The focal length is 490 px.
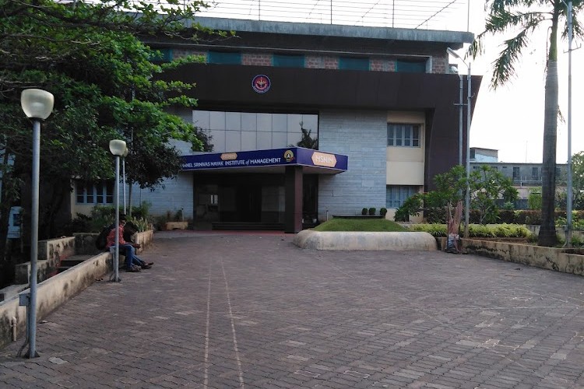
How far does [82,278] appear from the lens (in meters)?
8.98

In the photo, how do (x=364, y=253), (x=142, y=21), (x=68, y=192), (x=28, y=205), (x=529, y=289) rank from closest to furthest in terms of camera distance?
(x=142, y=21) < (x=529, y=289) < (x=364, y=253) < (x=28, y=205) < (x=68, y=192)

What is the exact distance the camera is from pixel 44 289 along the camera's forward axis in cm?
692

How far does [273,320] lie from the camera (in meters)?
6.74

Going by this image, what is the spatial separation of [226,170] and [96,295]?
2070cm

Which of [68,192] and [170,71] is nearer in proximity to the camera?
[68,192]

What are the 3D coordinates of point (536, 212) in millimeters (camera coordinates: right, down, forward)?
(15448, 1105, 31062)

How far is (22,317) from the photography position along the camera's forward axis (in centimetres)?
593

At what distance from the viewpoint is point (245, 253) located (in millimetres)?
15812

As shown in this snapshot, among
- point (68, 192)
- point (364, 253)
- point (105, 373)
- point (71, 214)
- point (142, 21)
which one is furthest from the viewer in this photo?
point (71, 214)

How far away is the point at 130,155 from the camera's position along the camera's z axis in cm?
1739

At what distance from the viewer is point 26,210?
61.0 ft

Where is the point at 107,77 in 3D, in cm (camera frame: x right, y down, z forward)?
(-531, -338, 1420)

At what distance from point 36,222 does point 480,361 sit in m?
4.92

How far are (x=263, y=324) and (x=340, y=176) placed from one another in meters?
24.5

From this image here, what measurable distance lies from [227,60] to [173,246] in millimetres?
15514

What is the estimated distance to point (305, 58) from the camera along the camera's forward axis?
3053 centimetres

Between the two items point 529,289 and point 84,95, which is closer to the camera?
point 529,289

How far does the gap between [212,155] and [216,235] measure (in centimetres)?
542

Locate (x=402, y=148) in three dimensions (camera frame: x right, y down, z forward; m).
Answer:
(7.09, -2.91, 31.48)

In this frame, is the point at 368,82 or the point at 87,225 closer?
the point at 87,225

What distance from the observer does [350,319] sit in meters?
6.83

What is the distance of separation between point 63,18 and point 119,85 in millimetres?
9917
